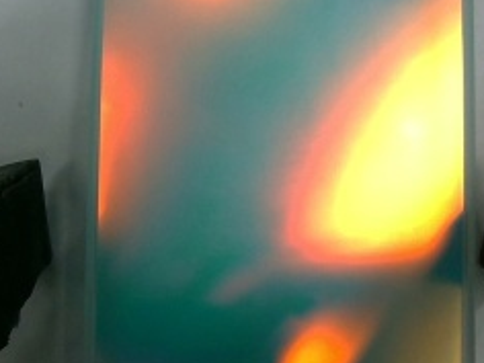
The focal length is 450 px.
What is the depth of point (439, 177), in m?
0.094
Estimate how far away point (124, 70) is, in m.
0.096
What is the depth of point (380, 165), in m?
0.095
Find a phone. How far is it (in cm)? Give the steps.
Pixel: (281, 245)
Edge pixels: (99, 162), (464, 162)
Size in the image = 464 - 99 = 365 px
Physical size: about 7.8 cm
Depth = focal length * physical size / size in the image = 450 * 7.8 / 365 = 9.6 cm
